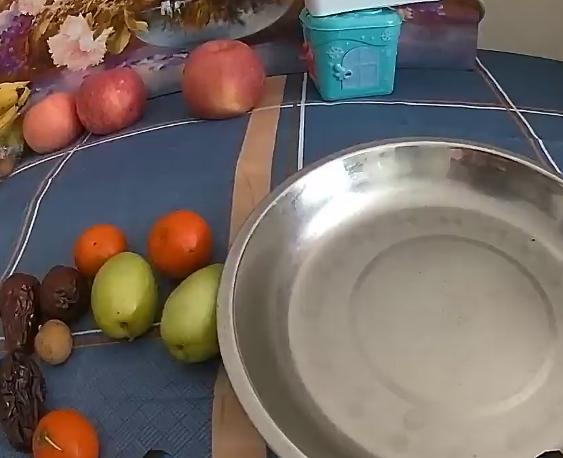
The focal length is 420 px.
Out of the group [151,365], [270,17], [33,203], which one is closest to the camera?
[151,365]

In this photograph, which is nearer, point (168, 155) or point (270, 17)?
point (168, 155)

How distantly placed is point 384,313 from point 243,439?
0.309 feet

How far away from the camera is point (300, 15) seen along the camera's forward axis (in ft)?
1.19

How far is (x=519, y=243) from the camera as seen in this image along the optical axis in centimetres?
22.5

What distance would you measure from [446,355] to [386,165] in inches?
4.95

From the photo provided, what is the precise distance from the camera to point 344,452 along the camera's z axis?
0.15 meters

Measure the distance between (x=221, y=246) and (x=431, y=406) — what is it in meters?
0.15

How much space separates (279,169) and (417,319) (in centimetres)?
14.5

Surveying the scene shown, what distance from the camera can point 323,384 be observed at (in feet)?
0.59

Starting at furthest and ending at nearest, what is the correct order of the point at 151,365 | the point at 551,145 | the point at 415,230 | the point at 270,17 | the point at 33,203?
the point at 270,17
the point at 33,203
the point at 551,145
the point at 415,230
the point at 151,365

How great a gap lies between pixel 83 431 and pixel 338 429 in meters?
0.12

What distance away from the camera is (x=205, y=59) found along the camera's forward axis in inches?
13.54

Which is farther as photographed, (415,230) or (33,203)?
(33,203)

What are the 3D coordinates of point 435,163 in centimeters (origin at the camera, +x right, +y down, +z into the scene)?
(9.6, -4.6, 25.5)

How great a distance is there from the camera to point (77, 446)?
6.16 inches

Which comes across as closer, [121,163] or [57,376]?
[57,376]

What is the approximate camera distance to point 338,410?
0.557 feet

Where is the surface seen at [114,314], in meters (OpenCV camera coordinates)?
(-0.088, 0.039, 0.201)

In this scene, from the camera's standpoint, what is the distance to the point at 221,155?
32.2 centimetres

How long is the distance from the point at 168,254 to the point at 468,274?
16.8 centimetres

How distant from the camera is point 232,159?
31.4cm

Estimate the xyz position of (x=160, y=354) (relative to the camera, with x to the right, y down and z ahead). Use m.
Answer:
(-0.066, 0.063, 0.209)
